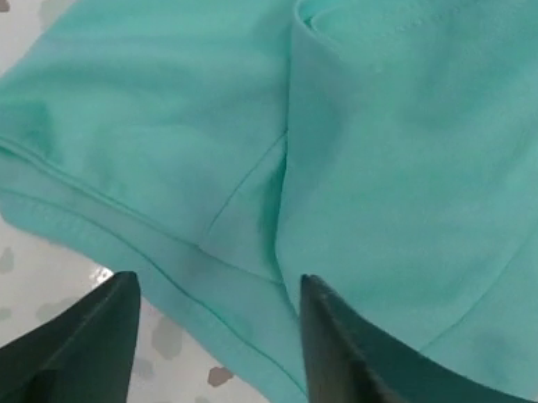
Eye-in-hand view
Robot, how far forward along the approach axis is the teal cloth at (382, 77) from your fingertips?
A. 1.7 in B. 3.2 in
B. 3.2 in
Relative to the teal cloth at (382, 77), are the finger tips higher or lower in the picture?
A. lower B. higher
A. lower
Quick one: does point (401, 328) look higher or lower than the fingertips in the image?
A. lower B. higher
A. lower
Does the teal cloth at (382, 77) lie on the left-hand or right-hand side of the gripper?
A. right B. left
A. right
